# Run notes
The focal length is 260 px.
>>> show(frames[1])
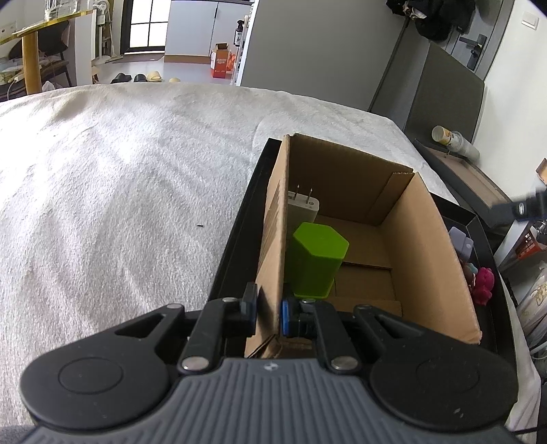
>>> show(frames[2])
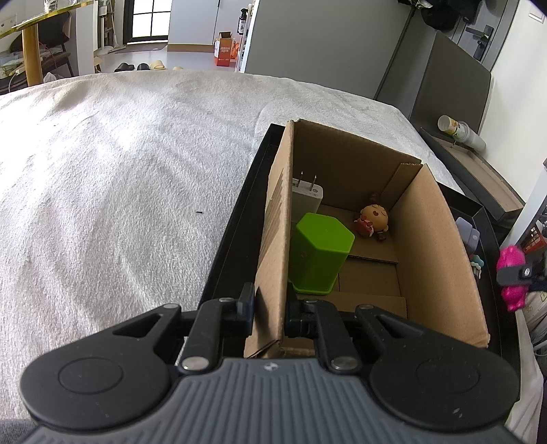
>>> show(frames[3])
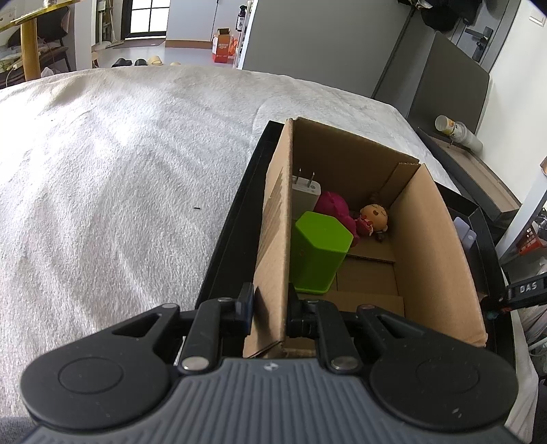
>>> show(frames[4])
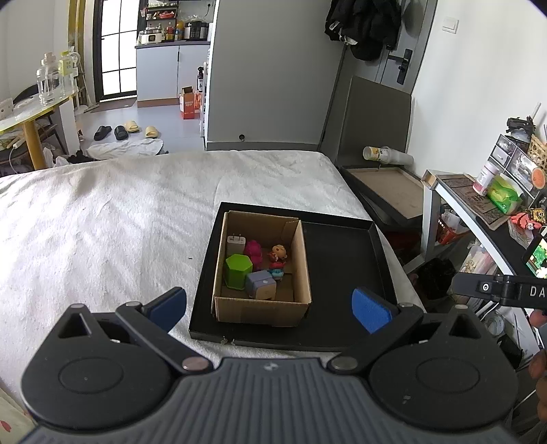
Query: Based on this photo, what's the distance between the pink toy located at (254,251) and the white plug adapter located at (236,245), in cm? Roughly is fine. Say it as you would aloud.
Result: four centimetres
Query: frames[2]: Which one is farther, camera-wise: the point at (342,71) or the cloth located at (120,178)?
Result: the point at (342,71)
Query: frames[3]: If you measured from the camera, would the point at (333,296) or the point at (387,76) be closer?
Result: the point at (333,296)
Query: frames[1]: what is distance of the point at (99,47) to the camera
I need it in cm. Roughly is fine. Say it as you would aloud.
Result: one hundred ninety-one centimetres
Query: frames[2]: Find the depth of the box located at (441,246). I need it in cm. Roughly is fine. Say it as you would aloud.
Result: eighteen centimetres
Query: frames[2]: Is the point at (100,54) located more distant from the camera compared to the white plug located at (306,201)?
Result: yes
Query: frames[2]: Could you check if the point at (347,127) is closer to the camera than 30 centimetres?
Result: no
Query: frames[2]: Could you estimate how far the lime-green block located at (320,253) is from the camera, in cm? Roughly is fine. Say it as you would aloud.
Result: eighteen centimetres
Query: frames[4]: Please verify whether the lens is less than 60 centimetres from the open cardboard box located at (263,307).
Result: yes
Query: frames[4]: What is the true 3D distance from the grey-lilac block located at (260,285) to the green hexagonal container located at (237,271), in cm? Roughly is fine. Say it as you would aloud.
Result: five centimetres
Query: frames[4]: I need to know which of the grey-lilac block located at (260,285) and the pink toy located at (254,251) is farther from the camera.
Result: the pink toy
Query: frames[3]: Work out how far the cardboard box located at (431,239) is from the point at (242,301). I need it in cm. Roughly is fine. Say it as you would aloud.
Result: eighteen centimetres
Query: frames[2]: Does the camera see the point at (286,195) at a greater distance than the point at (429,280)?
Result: no
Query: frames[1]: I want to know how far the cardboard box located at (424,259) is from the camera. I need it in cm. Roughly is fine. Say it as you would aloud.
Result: twenty-one centimetres
